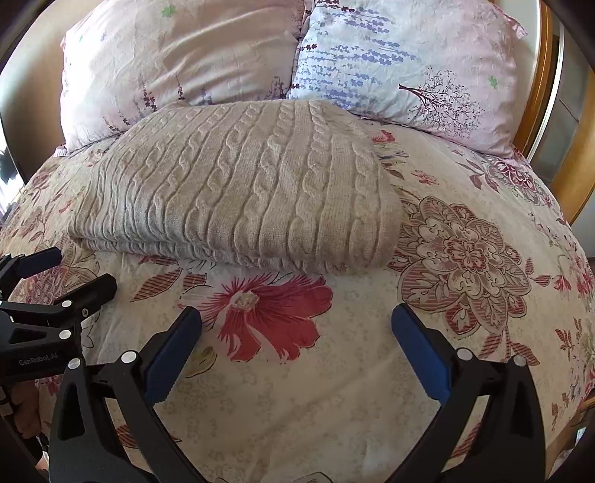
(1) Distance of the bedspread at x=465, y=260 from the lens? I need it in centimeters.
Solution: Close to 13.5 cm.
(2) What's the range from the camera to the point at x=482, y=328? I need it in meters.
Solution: 0.102 m or so.
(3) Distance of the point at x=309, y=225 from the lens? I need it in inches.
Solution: Roughly 3.9 in from the viewpoint.
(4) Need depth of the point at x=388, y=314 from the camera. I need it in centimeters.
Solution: The depth is 11.3 cm.
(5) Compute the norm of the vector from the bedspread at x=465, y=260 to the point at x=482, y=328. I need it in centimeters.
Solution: ~5.4 cm
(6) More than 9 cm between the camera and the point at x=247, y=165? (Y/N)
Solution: Y
